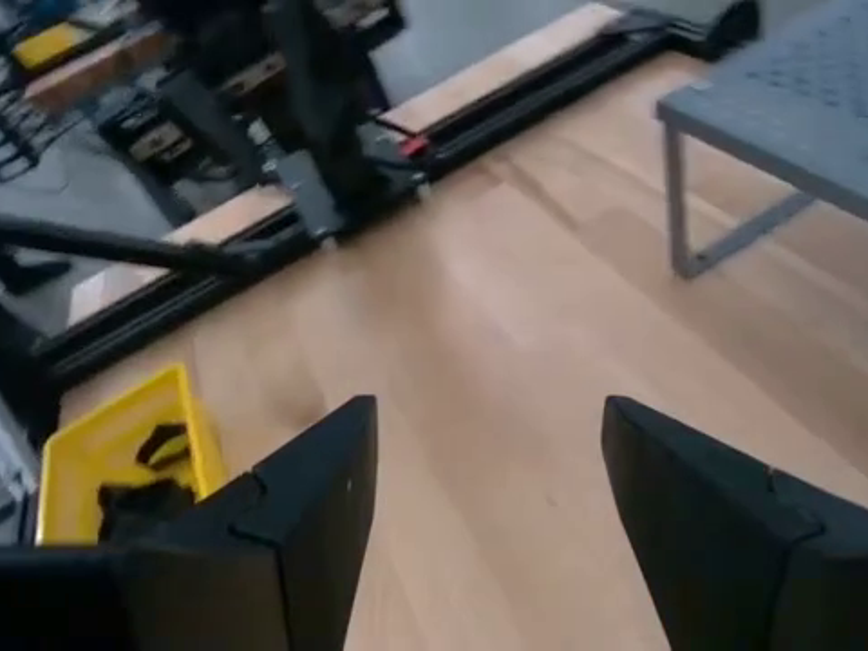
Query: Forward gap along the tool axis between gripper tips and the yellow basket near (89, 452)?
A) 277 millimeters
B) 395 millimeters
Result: A
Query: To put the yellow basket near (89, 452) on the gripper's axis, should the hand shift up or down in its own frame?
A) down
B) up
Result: A
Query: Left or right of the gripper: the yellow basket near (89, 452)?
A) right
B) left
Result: B
